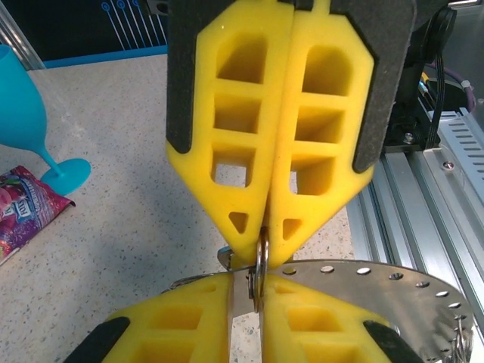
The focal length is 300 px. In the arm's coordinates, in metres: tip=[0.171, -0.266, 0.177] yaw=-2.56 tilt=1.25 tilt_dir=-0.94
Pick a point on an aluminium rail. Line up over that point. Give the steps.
Aluminium rail: pixel (423, 212)
Where the gripper would land: (245, 289)
Offset right in the image ≈ 0.149 m
Offset up in the image ≈ 0.137 m
Image right, in the arm's axes = (cos(yaw), sin(yaw)) = (cos(-2.56), sin(-2.56)) = (-0.836, -0.549)
Image up, in the arm's axes = (-sin(yaw), cos(yaw)) = (0.549, -0.836)
Move = offset right × image right + offset up × image up = 0.149 × (-0.836, -0.549) + 0.137 × (0.549, -0.836) = (-0.049, -0.196) m
Target = tip + move = (0.171, -0.266) + (-0.049, -0.196) = (0.122, -0.462) m
Distance to move = √((-0.049)² + (-0.196)²) = 0.202 m
Lined up to begin with (within 0.02 m)? 0.202 ≥ 0.02, so no
